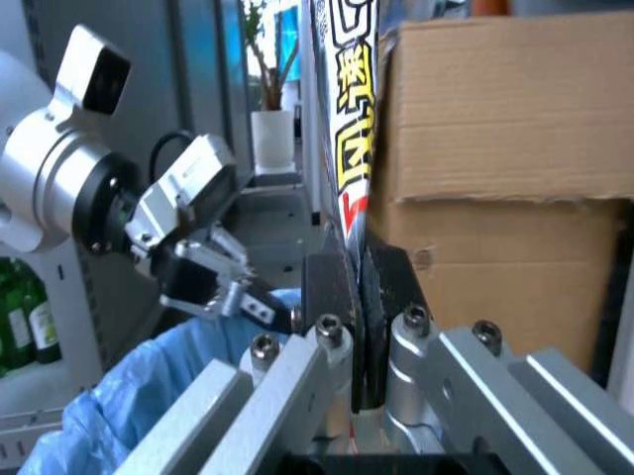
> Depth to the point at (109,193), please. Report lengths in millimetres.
241 millimetres.
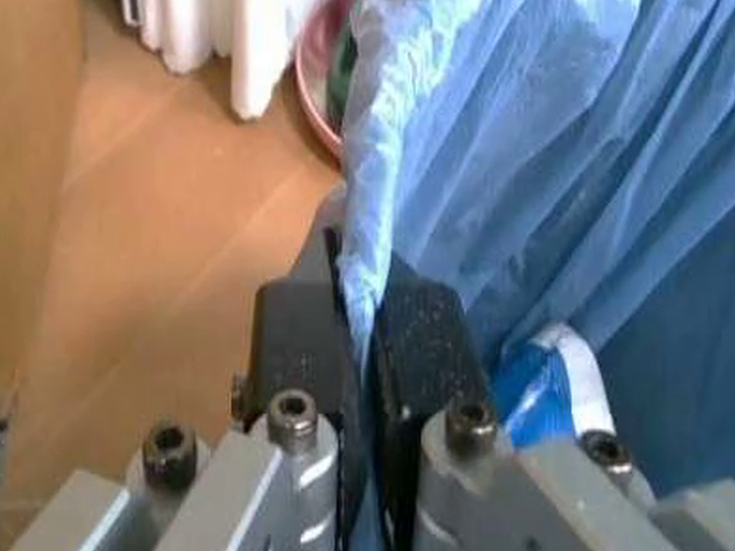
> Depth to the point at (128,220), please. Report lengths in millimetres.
504 millimetres.
